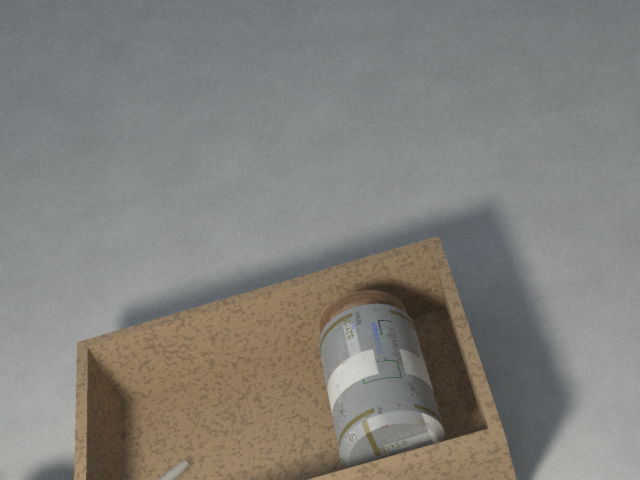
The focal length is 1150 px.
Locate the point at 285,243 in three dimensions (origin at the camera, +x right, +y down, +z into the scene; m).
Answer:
(-0.032, 0.003, 1.054)

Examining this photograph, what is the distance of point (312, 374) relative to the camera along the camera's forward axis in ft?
3.05

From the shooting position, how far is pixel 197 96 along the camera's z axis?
4.138ft

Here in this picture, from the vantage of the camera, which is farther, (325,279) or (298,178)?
(298,178)

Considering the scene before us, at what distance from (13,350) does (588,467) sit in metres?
0.53

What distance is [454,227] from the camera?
3.317 feet

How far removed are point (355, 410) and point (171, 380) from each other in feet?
0.70

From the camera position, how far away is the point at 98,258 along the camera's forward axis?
1108 millimetres

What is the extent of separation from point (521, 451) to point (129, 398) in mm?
331

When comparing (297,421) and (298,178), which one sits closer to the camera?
(297,421)

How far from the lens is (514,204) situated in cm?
101.2

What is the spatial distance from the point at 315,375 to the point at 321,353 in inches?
2.30

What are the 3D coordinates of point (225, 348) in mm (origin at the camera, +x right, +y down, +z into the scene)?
(-77, 88, 937)

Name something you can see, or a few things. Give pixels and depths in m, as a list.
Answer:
- jar (376, 379): 0.809 m

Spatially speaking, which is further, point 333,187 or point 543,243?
point 333,187

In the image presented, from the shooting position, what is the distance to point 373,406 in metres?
0.79

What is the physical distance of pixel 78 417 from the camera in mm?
862

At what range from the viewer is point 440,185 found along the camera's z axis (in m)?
1.05
